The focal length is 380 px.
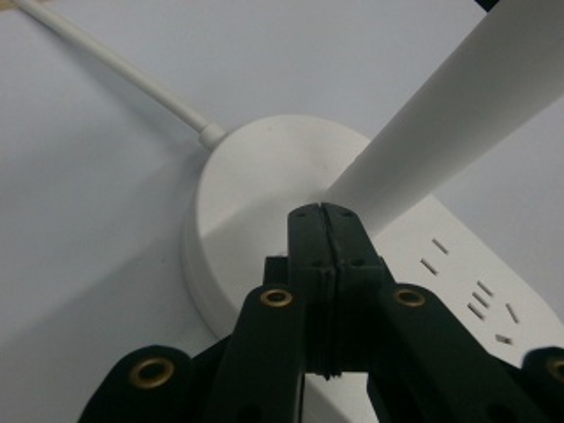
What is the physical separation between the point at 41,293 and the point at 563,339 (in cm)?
19.3

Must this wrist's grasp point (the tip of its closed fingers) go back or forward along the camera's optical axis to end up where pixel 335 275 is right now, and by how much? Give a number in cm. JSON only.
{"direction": "back", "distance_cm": 3.9}

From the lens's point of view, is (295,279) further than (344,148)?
No

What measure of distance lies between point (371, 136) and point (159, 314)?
148mm

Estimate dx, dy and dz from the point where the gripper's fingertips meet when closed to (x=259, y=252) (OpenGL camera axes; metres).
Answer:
(-0.017, -0.005, -0.006)

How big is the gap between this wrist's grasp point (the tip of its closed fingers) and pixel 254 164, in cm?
3.8

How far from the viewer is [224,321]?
11.8cm

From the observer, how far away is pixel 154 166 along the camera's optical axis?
15.5 cm

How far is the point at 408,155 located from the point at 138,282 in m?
0.10

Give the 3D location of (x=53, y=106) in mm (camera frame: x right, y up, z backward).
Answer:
(-90, 42, -151)

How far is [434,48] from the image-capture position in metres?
0.29

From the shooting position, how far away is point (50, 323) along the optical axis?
0.12m

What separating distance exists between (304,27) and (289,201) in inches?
6.24

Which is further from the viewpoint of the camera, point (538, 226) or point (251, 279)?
point (538, 226)

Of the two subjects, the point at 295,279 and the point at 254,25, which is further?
the point at 254,25

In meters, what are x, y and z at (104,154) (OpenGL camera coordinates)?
(-0.069, 0.022, -0.149)

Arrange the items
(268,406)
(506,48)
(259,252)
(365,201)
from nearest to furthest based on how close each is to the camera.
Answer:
(268,406) → (506,48) → (365,201) → (259,252)

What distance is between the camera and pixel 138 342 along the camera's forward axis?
0.12 m

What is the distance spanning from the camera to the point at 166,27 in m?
0.20

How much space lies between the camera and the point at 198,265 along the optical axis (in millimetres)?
118

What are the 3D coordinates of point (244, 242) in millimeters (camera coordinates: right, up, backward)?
(-12, -10, -120)

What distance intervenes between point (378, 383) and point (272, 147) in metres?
0.09

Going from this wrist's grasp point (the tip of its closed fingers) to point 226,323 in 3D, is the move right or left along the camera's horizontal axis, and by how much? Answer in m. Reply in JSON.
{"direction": "left", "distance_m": 0.027}

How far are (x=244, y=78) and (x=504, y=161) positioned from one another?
183mm

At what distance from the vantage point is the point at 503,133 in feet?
0.27

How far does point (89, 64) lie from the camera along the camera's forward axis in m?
0.17

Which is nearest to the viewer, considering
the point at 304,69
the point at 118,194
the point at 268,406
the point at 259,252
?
the point at 268,406
